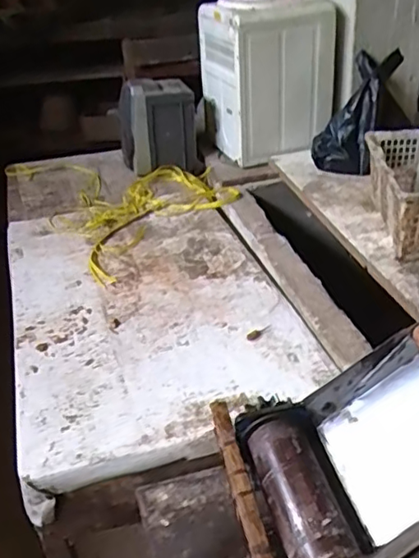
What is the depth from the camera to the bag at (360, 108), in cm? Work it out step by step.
Edge pixels: (398, 48), (333, 173)
Actual size parallel to the image plane ≈ 38.2 cm
Size in the image = √((398 - 333)² + (173 - 48)²) = 141 px
Focal length ≈ 570 px
Distance from the camera = focal length · actual size / size in the image = 570 · 38.2 / 141 = 154.4 cm
